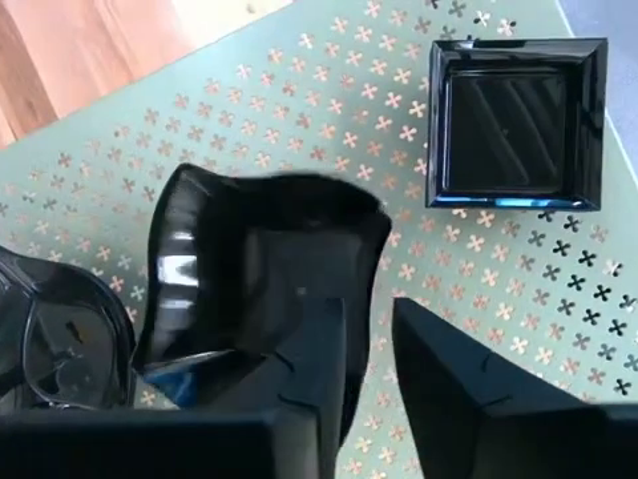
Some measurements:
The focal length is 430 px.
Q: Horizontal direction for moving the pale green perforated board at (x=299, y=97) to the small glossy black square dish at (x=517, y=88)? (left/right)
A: right
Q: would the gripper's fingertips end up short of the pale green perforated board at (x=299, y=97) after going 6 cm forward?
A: yes
